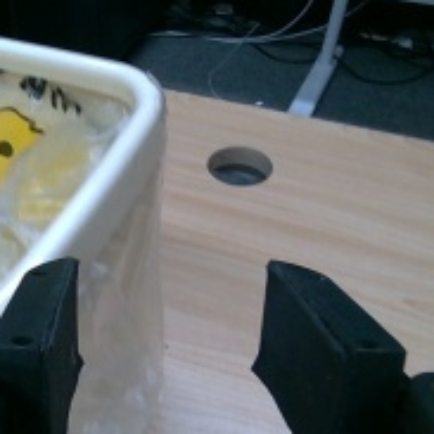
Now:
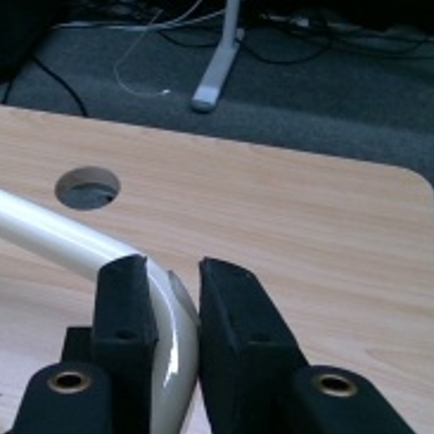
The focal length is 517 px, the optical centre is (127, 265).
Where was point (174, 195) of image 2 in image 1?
[328, 179]
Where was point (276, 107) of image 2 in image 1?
[373, 127]
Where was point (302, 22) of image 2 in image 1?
[405, 43]
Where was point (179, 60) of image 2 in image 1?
[273, 74]
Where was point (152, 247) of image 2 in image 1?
[311, 226]
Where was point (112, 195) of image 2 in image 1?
[263, 176]
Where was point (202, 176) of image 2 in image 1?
[356, 164]
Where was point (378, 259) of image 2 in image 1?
out of view
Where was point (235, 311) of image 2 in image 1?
on the gripper
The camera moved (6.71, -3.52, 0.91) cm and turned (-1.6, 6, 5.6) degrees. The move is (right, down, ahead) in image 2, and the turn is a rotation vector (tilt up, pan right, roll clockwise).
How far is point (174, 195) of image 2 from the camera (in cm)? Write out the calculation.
Same point in image 1: (328, 179)
Lens distortion: small
Corrected for the turn = (328, 179) rotated by (1.6, -6, -5.6) degrees = (259, 151)
Shift in x = 259 - 174 = 85 px
Pixels from centre = 259 - 127 = 132 px
Depth = (focal length × move right - pixels from centre × move ahead) / shift = (517 × 6.71 - 132 × 0.91) / 85 = (3469.07 - 120.12) / 85 = 3348.95 / 85 = 39.4 cm
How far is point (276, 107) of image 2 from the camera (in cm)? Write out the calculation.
Same point in image 1: (373, 127)
Lens distortion: small
Corrected for the turn = (373, 127) rotated by (1.6, -6, -5.6) degrees = (297, 97)
Shift in x = 297 - 276 = 21 px
Pixels from centre = 297 - 127 = 170 px
Depth = (focal length × move right - pixels from centre × move ahead) / shift = (517 × 6.71 - 170 × 0.91) / 21 = (3469.07 - 154.7) / 21 = 3314.37 / 21 = 157.8 cm
